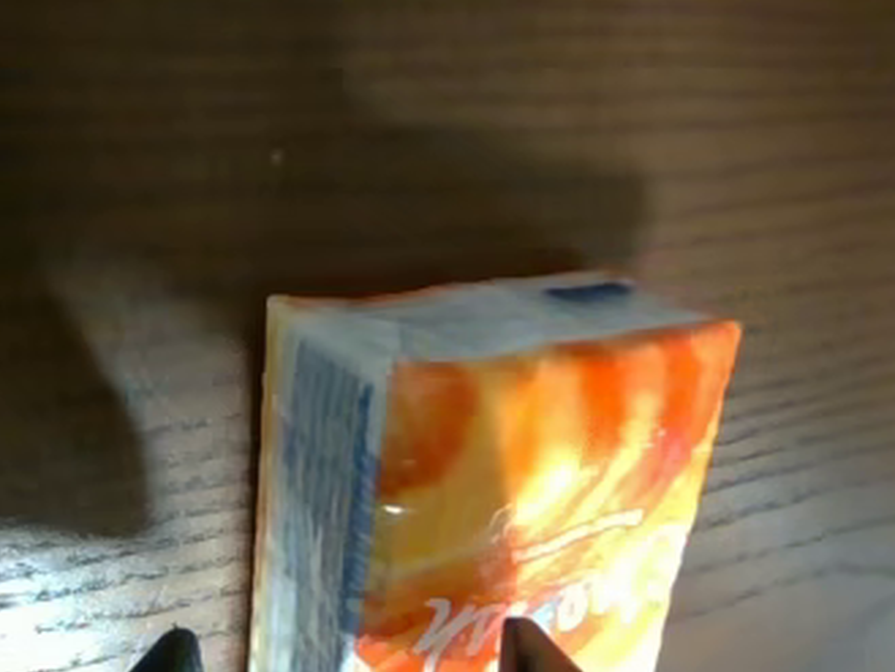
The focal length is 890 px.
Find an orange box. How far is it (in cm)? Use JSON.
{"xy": [491, 412], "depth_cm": 9.1}
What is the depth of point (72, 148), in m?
0.088
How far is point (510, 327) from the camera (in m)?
0.099
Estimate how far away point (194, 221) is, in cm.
9.6
